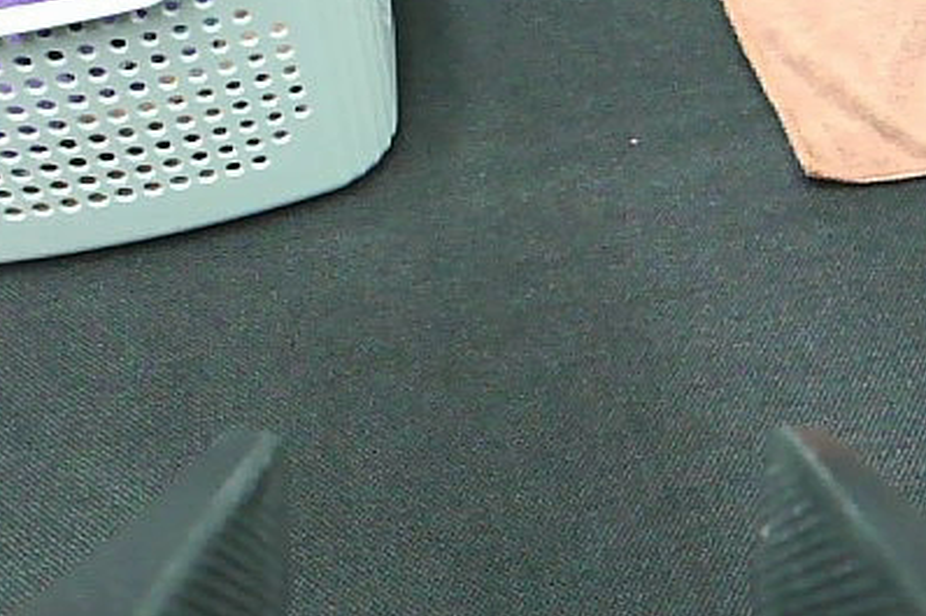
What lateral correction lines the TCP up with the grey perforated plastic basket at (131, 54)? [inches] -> Left by 5.0 inches
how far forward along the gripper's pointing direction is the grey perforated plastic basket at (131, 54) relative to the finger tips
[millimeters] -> Approx. 280 millimeters
